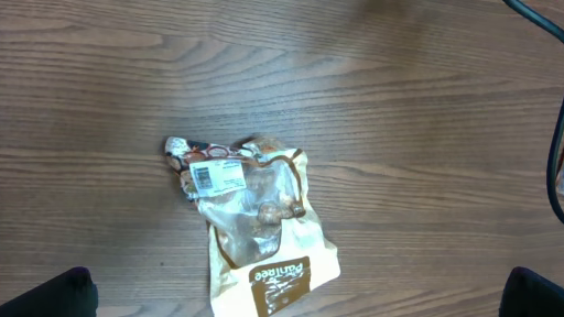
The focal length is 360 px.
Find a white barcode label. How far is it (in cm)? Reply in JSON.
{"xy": [218, 175], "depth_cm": 34.6}
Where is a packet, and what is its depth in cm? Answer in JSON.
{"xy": [272, 255], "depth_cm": 37.0}
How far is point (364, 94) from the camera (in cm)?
42.3
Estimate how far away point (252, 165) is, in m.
0.354
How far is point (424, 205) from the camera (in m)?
0.456
